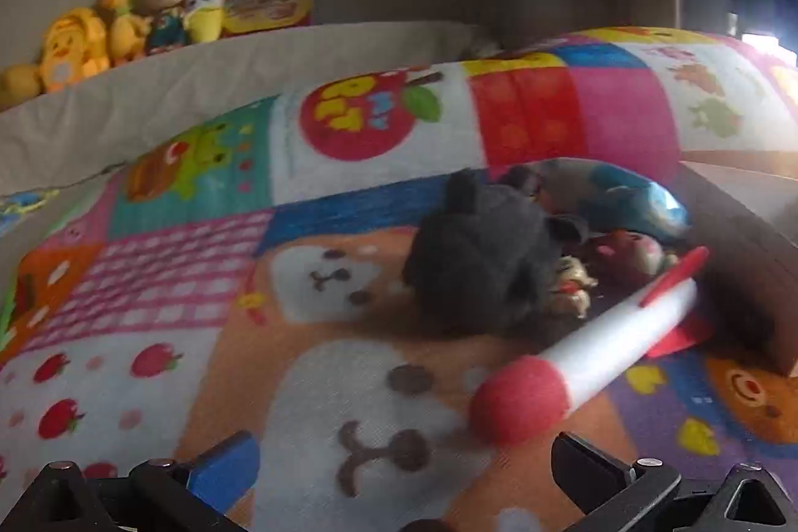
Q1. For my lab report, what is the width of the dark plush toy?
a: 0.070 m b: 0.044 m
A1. a

